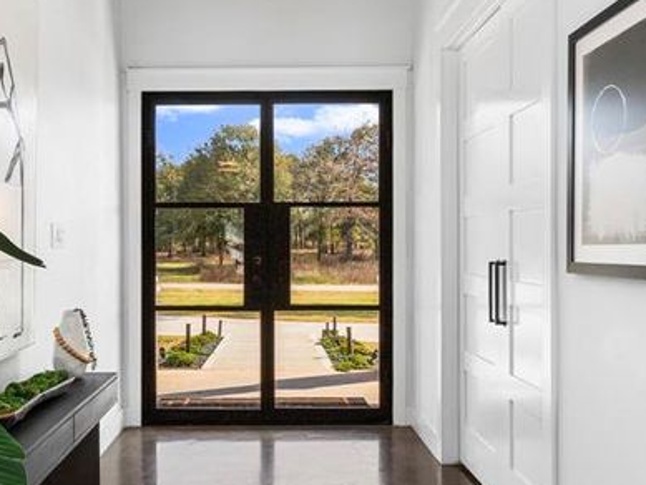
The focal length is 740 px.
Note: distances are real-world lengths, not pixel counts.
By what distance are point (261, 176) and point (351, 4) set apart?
1.29 meters

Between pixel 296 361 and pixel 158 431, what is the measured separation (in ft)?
3.37

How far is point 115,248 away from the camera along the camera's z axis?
4625 millimetres

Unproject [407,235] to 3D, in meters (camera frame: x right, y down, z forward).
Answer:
(0.55, -0.05, 5.02)

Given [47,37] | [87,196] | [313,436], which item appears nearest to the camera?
[47,37]

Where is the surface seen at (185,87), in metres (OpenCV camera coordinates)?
(-0.93, -1.03, 4.91)

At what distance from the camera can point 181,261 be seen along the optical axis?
4971mm

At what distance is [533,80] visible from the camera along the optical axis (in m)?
3.03

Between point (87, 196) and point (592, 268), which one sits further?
point (87, 196)

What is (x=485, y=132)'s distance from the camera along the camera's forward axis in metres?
3.69

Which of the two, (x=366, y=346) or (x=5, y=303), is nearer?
(x=5, y=303)

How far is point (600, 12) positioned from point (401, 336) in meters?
3.11

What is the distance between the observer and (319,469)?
398cm

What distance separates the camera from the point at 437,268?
426 centimetres

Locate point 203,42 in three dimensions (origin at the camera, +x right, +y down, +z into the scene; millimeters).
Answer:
(-806, -1329, 4911)

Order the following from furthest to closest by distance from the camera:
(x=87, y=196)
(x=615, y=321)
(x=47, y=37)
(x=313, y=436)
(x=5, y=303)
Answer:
(x=313, y=436) → (x=87, y=196) → (x=47, y=37) → (x=5, y=303) → (x=615, y=321)

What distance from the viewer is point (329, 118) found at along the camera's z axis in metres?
5.05

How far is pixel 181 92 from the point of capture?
4953 millimetres

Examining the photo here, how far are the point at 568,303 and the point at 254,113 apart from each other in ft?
9.92

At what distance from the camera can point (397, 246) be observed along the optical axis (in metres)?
5.01

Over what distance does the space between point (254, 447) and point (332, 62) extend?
2.54 meters

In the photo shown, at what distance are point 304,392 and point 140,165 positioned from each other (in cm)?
190
